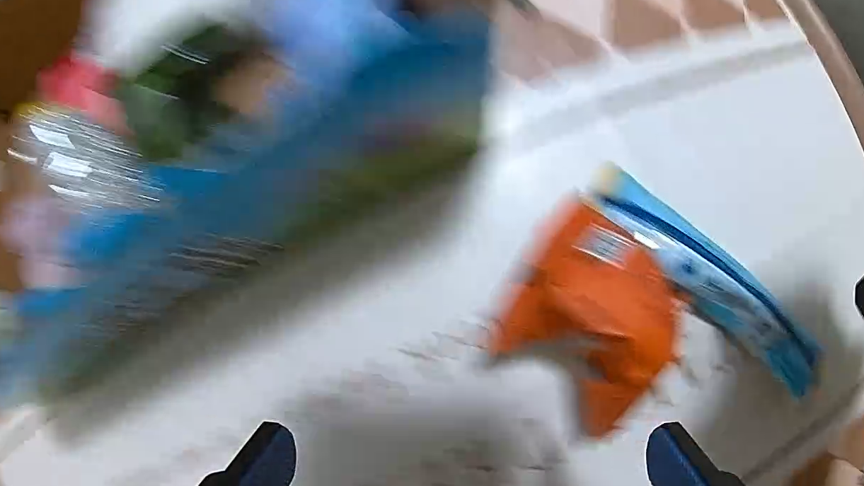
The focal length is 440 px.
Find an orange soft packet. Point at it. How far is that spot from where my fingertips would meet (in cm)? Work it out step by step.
Where the fingertips would meet: at (466, 410), depth ≈ 13.1 cm
Orange soft packet: at (593, 286), depth ≈ 16.0 cm
Forward = object depth − fingertip depth = 16.0 − 13.1 = 2.9 cm
Right of the fingertips ≈ 4.8 cm
Down from the fingertips ≈ -3.9 cm
Distance = √(forward² + right² + down²) = √(2.9² + 4.8² + (-3.9)²) = 6.8 cm
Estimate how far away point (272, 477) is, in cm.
8.9
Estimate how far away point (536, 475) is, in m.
0.178
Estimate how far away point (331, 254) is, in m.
0.179
